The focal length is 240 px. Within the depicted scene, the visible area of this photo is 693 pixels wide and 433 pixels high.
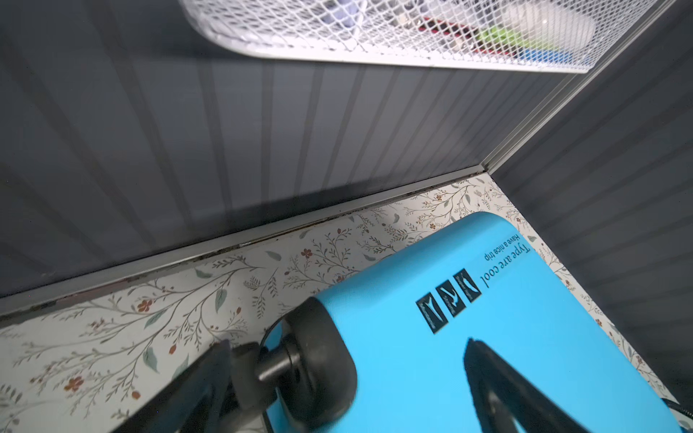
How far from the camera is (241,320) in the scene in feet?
1.177

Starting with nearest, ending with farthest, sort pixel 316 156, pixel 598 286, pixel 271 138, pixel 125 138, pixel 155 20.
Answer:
pixel 155 20, pixel 125 138, pixel 271 138, pixel 316 156, pixel 598 286

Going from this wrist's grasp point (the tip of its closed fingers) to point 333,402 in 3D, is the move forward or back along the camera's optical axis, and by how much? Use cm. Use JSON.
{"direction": "forward", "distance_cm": 6.5}

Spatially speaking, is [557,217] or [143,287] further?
[557,217]

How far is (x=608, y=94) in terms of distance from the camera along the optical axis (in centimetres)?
53.7

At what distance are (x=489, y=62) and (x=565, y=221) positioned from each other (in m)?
0.677

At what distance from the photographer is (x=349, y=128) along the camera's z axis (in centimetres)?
36.6

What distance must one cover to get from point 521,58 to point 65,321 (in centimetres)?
57.0

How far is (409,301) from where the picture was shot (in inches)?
8.26

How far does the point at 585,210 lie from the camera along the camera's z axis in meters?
0.615

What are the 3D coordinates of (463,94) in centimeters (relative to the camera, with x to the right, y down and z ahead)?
(20.9, -20.4, 43.3)

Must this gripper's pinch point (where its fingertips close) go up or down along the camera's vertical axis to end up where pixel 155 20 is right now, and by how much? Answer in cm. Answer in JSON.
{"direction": "up", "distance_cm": 18.4}

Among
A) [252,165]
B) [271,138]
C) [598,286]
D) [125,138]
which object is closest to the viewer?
[125,138]

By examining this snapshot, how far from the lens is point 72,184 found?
243mm

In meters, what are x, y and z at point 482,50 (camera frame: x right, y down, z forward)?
(0.103, -0.118, 0.185)

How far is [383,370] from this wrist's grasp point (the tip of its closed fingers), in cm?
10.4

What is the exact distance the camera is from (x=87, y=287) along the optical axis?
33.3 centimetres

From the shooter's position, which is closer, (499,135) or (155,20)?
(155,20)

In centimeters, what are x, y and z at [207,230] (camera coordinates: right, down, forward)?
(-23.2, 2.2, 40.4)

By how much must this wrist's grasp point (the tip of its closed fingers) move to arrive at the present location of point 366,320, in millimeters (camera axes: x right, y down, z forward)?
(16, 25, 97)

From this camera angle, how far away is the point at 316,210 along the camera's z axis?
1.700 ft

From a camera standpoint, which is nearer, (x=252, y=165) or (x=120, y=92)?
(x=120, y=92)

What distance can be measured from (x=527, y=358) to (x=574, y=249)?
62.7 cm

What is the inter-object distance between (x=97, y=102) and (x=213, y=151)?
0.333 ft

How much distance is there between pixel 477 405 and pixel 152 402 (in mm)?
102

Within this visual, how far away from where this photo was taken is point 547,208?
0.685 meters

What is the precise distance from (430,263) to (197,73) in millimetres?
269
